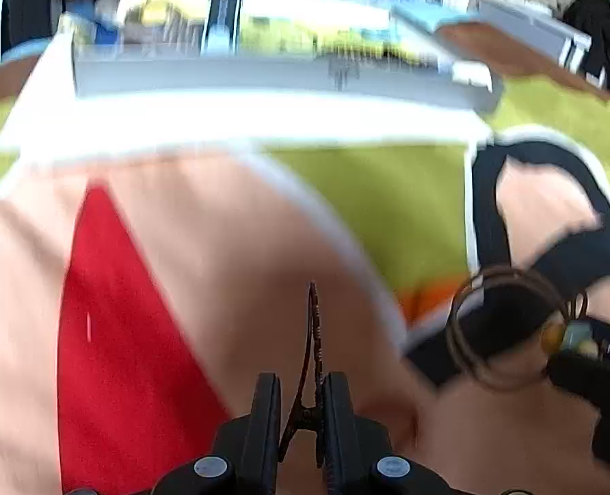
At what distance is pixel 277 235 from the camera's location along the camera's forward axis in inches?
9.09

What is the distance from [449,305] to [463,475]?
0.338 ft

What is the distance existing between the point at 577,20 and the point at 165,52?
1.04 meters

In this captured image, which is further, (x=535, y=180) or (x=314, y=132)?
(x=535, y=180)

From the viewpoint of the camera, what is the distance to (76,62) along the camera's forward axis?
0.22 m

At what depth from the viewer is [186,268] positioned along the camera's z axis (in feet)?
0.69

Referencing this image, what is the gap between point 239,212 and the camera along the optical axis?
0.23 m

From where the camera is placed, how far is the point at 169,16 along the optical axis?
38.6 centimetres

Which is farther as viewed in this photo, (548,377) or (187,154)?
(187,154)

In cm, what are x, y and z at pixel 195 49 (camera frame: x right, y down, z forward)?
(-6.8, -12.6, 23.9)

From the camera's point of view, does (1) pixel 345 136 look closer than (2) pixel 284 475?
No

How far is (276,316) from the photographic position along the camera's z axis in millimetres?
218

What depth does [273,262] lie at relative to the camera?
22.6 centimetres

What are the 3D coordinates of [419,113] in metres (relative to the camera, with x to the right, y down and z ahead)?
(0.089, -0.105, 0.309)

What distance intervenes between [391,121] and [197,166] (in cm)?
14.4

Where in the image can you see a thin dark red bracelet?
(312,344)

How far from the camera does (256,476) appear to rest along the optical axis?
0.240 ft

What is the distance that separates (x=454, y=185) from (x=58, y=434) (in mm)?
277
